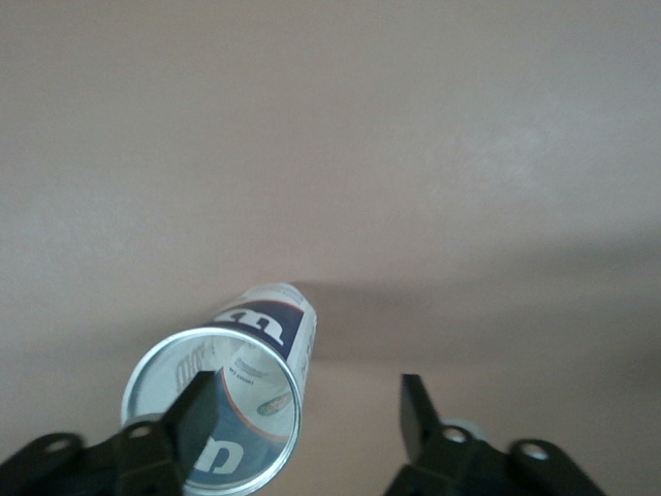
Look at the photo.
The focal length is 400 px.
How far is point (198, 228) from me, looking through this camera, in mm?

373 mm

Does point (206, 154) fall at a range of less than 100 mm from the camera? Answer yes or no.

No

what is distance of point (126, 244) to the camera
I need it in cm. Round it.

37 cm

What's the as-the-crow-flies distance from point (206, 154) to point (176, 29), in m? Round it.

0.12 m

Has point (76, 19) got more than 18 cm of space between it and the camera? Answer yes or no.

Yes

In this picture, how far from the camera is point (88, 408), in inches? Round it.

15 in

